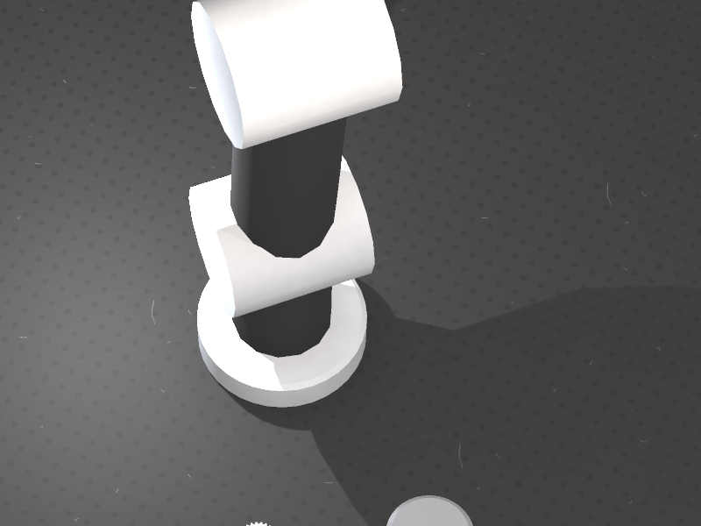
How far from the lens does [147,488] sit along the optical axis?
2185 mm

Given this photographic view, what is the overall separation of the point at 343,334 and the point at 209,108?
0.891 ft

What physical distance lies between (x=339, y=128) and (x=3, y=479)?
458 millimetres

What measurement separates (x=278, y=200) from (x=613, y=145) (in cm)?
47.2

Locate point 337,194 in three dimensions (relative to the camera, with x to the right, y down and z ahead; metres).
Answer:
(-0.010, -0.052, 2.080)

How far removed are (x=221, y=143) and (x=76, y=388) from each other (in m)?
0.264

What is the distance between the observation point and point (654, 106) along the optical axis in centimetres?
238.4

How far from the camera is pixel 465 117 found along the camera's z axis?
7.793ft

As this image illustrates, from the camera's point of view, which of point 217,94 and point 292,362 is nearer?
point 217,94

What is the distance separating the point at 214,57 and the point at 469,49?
60.0 centimetres

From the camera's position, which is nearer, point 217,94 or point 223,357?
point 217,94

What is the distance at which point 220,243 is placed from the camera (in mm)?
2060

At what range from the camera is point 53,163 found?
234.4 cm

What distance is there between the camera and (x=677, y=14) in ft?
7.993

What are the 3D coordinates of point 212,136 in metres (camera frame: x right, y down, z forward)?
(-0.118, -0.108, 2.361)

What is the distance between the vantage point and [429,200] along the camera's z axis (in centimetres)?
233.0

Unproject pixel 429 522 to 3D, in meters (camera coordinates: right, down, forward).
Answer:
(0.059, 0.191, 2.038)

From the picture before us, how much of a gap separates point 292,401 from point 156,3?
1.387 feet

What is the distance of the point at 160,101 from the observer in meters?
2.379

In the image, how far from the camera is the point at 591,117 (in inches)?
93.61
